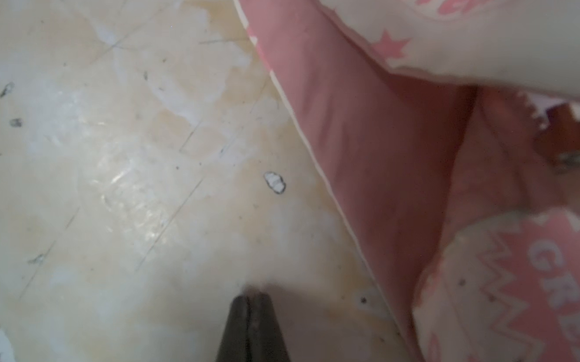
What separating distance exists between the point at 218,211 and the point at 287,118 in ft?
0.123

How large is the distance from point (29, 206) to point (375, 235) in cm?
11.6

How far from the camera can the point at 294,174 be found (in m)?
0.101

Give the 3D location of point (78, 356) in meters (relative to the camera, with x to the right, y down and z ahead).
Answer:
(-0.071, 0.055, 0.094)

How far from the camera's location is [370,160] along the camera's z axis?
10.2 centimetres

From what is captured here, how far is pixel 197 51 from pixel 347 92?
51 mm

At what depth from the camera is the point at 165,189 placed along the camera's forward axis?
0.094 meters

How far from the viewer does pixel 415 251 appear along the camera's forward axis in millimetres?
108

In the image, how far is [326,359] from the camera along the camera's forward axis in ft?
0.357

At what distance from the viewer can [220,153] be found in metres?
0.097

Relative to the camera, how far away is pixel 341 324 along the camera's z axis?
10.9 centimetres

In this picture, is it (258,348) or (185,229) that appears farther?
(185,229)

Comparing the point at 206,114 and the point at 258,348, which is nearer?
the point at 258,348

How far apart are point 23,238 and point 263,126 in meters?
0.087

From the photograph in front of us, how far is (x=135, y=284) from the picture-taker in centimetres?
9.5

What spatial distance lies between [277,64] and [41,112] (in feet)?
0.261

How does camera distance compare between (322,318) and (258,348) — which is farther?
(322,318)

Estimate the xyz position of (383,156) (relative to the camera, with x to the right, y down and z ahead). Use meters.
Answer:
(0.030, -0.008, 0.102)

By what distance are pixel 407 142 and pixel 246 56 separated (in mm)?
59

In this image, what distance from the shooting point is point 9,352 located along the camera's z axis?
9.0cm

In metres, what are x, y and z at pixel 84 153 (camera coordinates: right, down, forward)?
(-0.069, -0.009, 0.089)
